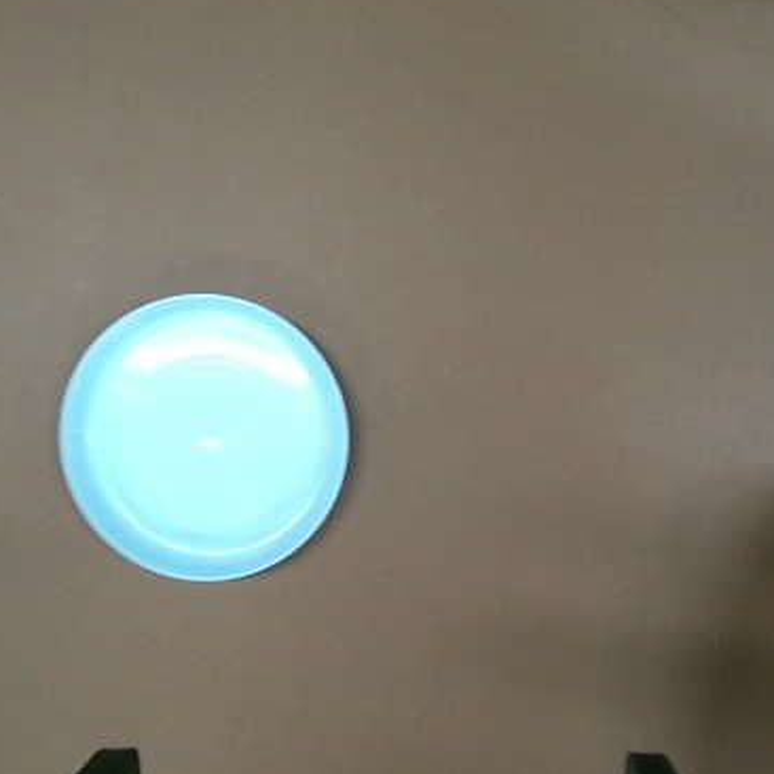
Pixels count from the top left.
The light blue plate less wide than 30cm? yes
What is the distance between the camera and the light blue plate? 54.0cm
